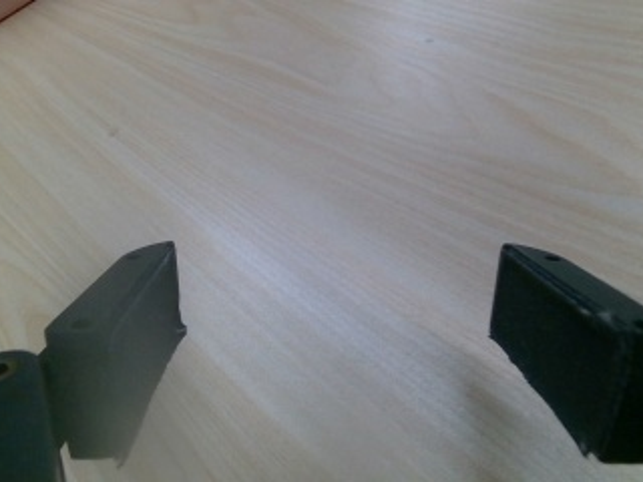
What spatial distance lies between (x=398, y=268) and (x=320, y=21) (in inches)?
6.24

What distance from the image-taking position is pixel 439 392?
0.126 metres

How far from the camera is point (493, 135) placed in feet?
0.570

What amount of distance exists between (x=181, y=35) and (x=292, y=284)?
0.611 feet

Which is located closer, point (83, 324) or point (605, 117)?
point (83, 324)

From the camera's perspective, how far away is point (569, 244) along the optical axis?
144 millimetres

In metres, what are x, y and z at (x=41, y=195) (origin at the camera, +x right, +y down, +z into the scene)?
(-0.133, -0.021, 0.199)

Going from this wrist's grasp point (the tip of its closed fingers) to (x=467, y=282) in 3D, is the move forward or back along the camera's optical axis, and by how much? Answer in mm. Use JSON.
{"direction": "forward", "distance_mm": 30}

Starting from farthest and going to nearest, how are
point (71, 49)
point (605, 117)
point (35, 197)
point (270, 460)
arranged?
point (71, 49) > point (35, 197) > point (605, 117) > point (270, 460)

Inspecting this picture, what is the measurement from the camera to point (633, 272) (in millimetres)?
136

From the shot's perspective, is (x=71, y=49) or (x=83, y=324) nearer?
(x=83, y=324)

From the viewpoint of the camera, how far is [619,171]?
0.156 metres

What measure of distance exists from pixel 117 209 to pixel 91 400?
0.136 metres

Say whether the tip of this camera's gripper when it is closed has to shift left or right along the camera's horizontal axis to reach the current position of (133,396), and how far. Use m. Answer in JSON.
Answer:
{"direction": "left", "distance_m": 0.036}

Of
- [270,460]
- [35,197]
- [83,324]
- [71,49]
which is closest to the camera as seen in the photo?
[83,324]

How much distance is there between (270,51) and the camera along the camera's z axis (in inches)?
9.05

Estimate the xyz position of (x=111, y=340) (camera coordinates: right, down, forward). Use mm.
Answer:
(-32, 15, 65)

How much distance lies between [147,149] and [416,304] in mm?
144

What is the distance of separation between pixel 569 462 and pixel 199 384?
10.4 cm

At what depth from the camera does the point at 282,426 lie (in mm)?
127

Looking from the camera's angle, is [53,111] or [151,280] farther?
[53,111]

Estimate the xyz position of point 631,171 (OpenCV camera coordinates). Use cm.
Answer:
(10.7, -2.4, 15.5)

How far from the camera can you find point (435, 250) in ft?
0.494

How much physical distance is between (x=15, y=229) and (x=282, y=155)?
126 mm

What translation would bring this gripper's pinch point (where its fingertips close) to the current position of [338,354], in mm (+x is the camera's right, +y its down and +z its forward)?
(3, 29, 24)

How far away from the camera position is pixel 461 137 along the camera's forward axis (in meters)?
0.176

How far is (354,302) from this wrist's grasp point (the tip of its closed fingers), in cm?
3.6
